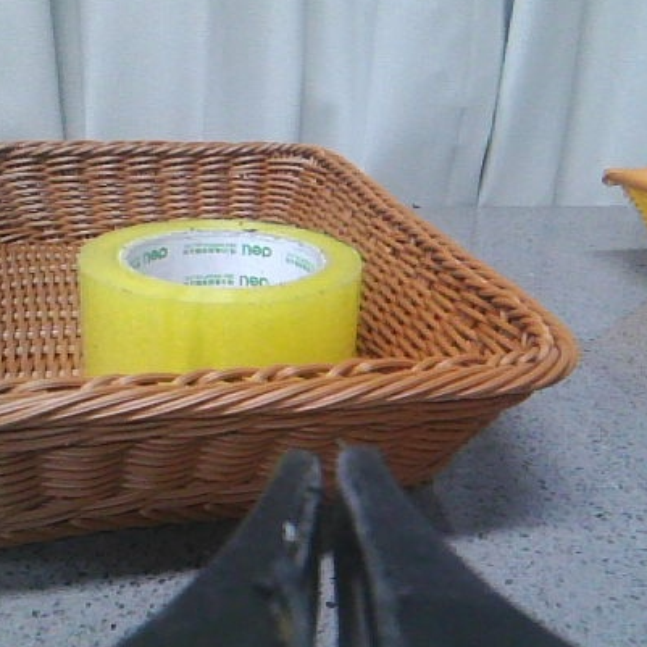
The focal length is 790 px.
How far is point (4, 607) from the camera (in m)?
0.222
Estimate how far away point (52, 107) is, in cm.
59.5
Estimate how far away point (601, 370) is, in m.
0.396
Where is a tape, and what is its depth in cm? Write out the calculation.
Location: (181, 297)
Endpoints: (79, 300), (359, 289)
Span in pixels = sqrt((359 - 79)^2 + (300 - 289)^2) = 280 px
Actual span ≈ 10.3 cm
Distance from the camera = focal length * actual span / span in pixels = 790 * 10.3 / 280 = 29.1 cm
